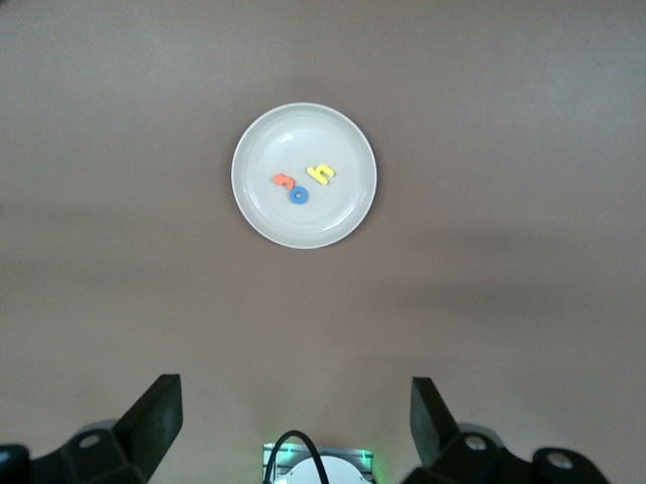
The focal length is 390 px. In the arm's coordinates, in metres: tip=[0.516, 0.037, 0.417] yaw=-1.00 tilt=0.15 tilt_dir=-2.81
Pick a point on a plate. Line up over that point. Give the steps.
Plate: pixel (304, 168)
Where the gripper would land: (325, 211)
Offset right in the picture ≈ -0.028 m
Offset up in the picture ≈ 0.061 m
Picture right, in the arm's axes = (cos(yaw), sin(yaw)) = (cos(-1.00), sin(-1.00)) = (0.540, -0.841)
Picture up, in the arm's axes = (-sin(yaw), cos(yaw)) = (0.841, 0.540)
Move = offset right × picture right + offset up × picture up = -0.028 × (0.540, -0.841) + 0.061 × (0.841, 0.540) = (0.036, 0.056) m
Target = tip + move = (0.516, 0.037) + (0.036, 0.056) = (0.552, 0.093) m
Length of the move = √(0.036² + 0.056²) = 0.067 m
Lined up before moving (within 0.02 m)? 0.067 ≥ 0.02, so no
